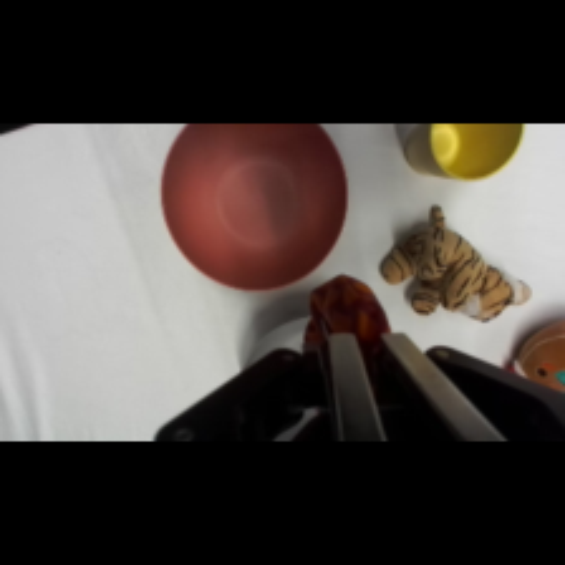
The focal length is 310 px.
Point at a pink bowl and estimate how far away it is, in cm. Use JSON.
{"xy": [253, 203], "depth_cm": 34.1}
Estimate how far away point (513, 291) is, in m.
0.323
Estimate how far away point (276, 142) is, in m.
0.318
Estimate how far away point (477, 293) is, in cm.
32.4
